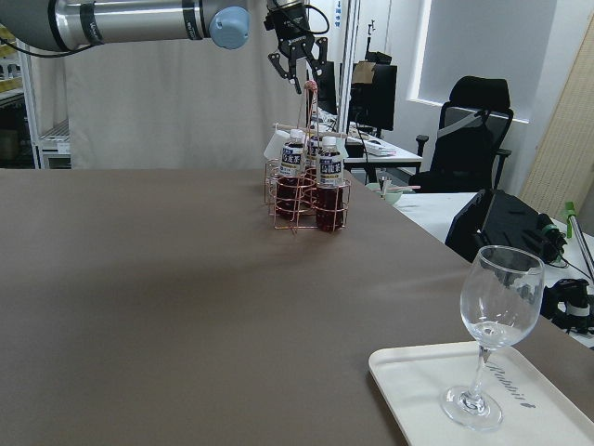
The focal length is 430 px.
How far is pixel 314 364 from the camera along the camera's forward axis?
566 mm

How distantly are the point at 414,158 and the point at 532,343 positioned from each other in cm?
181.9

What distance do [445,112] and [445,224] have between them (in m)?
2.180

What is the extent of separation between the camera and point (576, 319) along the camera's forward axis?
800mm

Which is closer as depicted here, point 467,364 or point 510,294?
point 510,294

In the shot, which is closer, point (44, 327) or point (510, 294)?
point (510, 294)

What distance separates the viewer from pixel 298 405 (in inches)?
19.65

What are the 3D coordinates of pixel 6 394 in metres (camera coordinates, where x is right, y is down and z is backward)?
(-0.334, 0.197, -0.487)

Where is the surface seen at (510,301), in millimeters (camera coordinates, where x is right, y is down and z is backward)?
(208, 78, -419)

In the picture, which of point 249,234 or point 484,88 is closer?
point 249,234

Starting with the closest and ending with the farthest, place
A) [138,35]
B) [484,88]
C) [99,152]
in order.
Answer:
[138,35] < [99,152] < [484,88]

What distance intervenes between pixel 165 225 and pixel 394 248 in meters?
0.519

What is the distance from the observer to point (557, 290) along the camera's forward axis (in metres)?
0.786

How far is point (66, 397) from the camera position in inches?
19.22

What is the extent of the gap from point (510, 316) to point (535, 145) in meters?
3.053

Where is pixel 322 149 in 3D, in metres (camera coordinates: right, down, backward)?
(0.056, -0.165, -0.979)

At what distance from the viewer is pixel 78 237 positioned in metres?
0.895

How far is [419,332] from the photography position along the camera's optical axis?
0.650 metres

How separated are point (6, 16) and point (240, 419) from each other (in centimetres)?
70.2

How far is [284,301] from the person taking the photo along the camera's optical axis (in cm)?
70.9

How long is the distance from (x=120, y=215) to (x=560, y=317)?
3.195 ft

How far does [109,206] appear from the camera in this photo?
1071 mm

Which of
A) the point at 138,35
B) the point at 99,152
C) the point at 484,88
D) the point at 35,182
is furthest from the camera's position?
the point at 484,88
